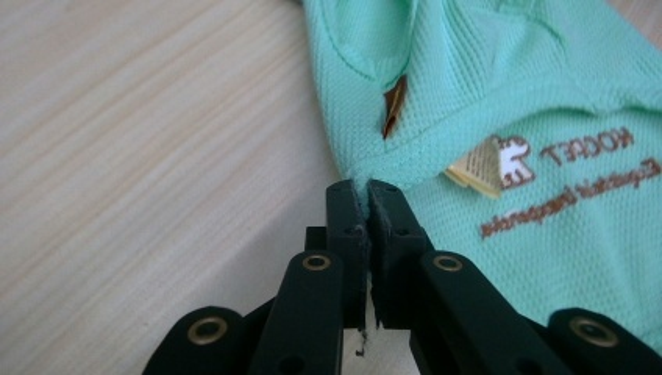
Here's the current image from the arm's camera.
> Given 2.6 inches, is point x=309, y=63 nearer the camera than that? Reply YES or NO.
NO
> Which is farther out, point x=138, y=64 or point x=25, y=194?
point x=138, y=64
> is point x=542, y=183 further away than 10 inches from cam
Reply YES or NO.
NO
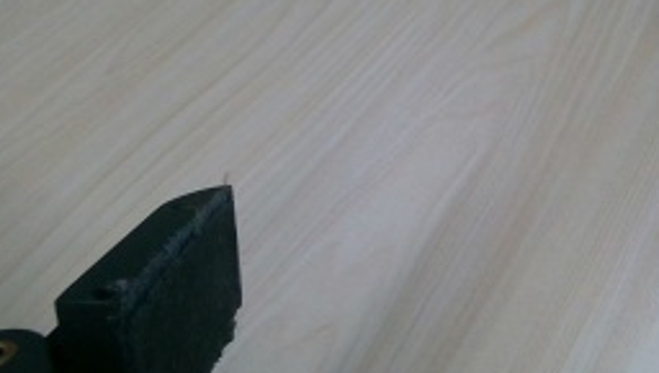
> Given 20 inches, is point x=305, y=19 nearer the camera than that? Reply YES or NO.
YES
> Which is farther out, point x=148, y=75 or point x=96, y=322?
point x=148, y=75
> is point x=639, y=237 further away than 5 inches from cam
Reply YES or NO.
YES
